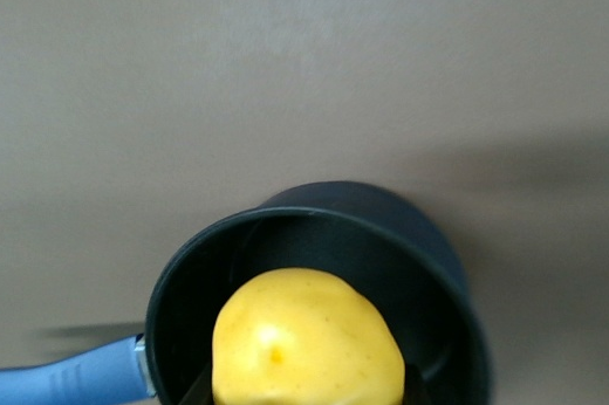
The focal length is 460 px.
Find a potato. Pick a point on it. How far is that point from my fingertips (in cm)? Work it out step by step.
Where the fingertips would meet: at (315, 386), depth: about 16.4 cm
Potato: at (307, 384), depth: about 13.2 cm
Forward = object depth - fingertip depth = 13.2 - 16.4 = -3.2 cm
Right of the fingertips: about 0.0 cm
Down from the fingertips: about -1.2 cm
Distance = sqrt(forward^2 + right^2 + down^2) = sqrt((-3.2)^2 + 0.0^2 + (-1.2)^2) = 3.4 cm
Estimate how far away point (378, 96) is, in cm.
25.6
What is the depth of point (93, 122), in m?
0.295
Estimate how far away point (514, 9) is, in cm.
23.0
